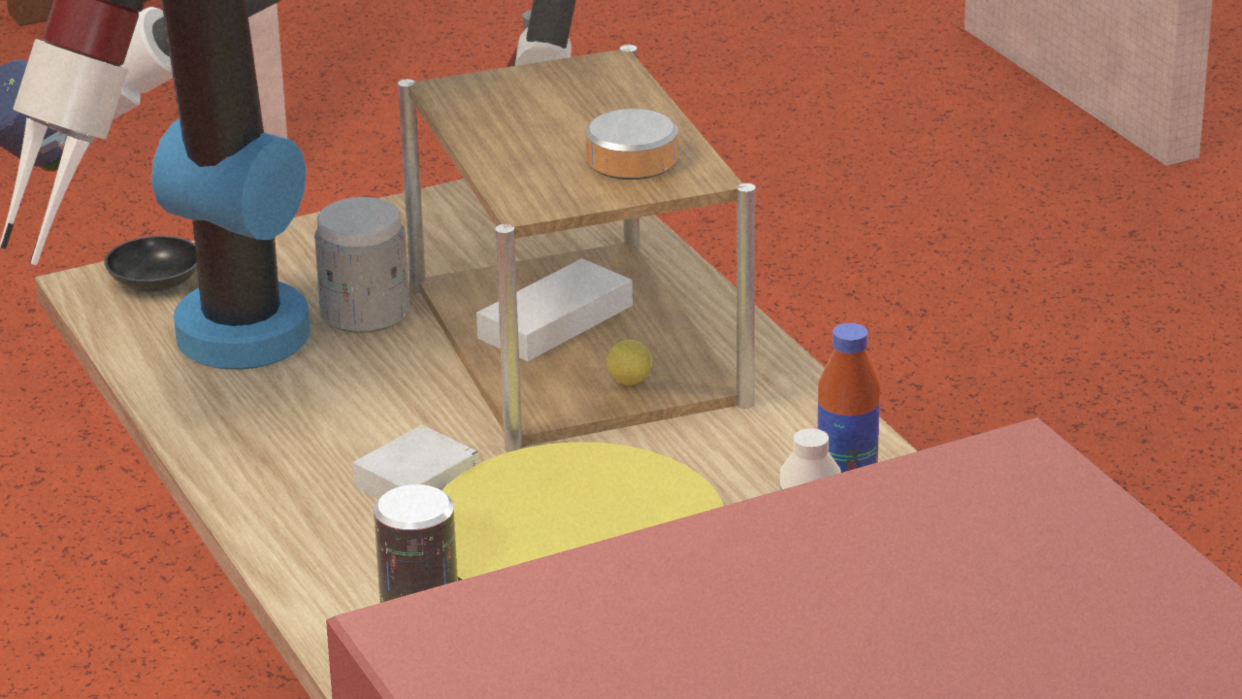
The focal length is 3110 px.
Query: Where along the depth axis is the bottle at 850,400, counting from the camera?
(a) 8.9 feet
(b) 40.7 feet
(c) 19.0 feet
Result: a
Query: Would you say the jar at 362,265 or the can at 414,541 is farther from the camera?
(a) the can
(b) the jar
Result: b
Query: what is distance between the can at 414,541 and the ball at 629,362
(a) 0.8 feet
(b) 2.5 feet
(c) 1.4 feet
Result: c
Query: The bottle at 850,400 and the jar at 362,265: distance?
(a) 0.4 feet
(b) 1.8 feet
(c) 0.7 feet
(d) 1.1 feet
Result: b
Query: need distance the point at 289,342 to the point at 1104,174
(a) 2.5 feet
(b) 1.6 feet
(c) 6.7 feet
(d) 4.1 feet
Result: c
